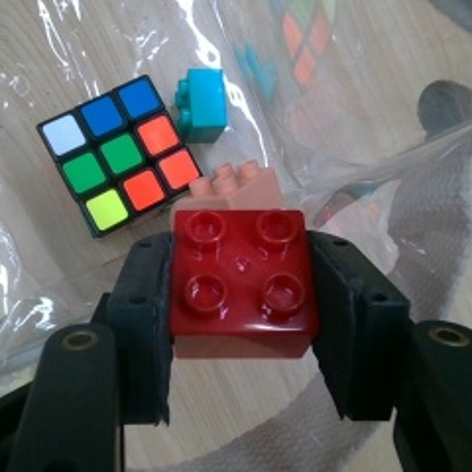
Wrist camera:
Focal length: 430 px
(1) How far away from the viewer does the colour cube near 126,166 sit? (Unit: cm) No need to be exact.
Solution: The distance between the lens and the colour cube near 126,166 is 19 cm.
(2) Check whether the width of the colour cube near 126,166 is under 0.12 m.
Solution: yes
